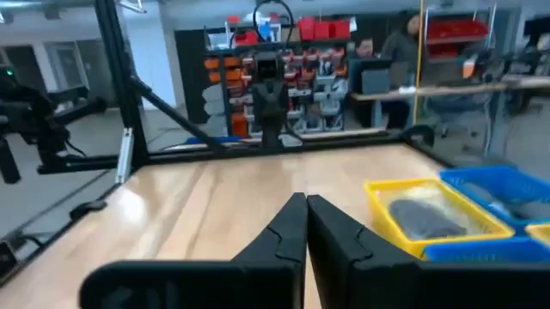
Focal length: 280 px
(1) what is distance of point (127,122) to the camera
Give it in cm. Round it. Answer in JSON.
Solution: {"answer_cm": 69}
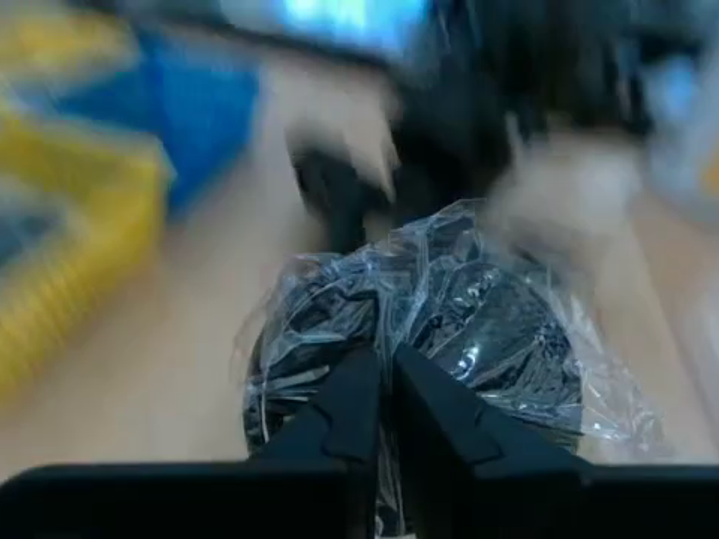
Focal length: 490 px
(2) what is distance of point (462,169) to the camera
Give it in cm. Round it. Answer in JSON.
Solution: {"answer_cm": 26}
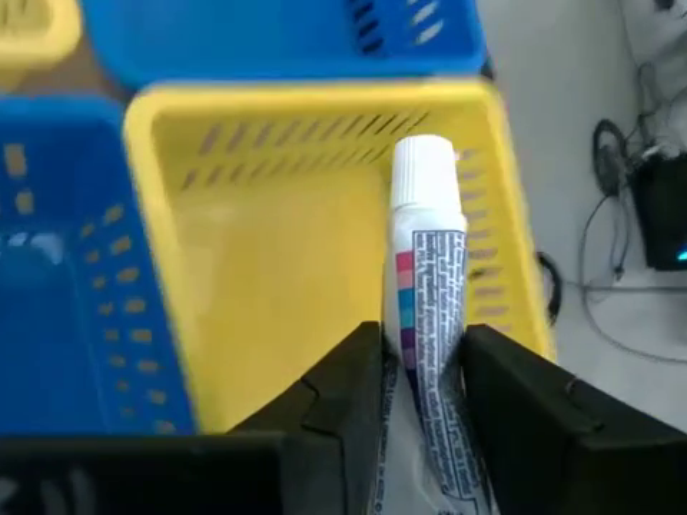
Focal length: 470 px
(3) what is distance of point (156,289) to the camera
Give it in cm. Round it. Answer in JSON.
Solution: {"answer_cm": 9}
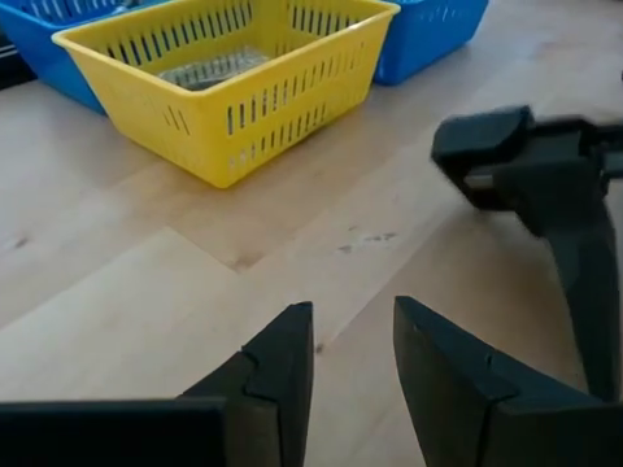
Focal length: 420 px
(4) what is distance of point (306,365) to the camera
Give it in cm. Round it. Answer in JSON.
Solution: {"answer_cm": 9}
